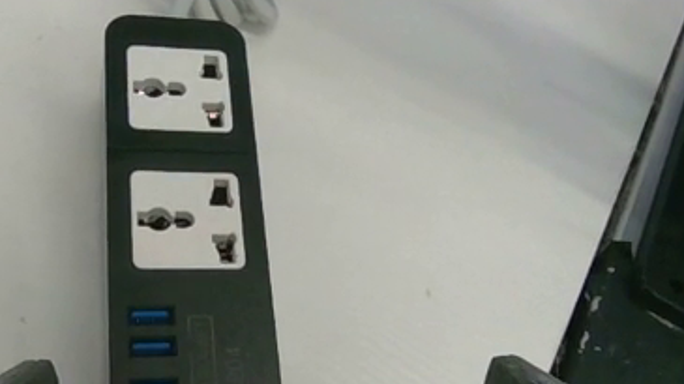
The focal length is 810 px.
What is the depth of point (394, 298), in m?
0.296
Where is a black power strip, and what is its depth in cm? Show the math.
Pixel: (190, 263)
Edge pixels: (108, 257), (267, 256)
Span in pixels = sqrt((267 - 108)^2 + (257 - 256)^2) = 159 px
Real span: about 4.7 cm
Distance = focal length * real span / span in pixels = 810 * 4.7 / 159 = 23.9 cm
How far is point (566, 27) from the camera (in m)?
0.405
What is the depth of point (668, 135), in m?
0.376
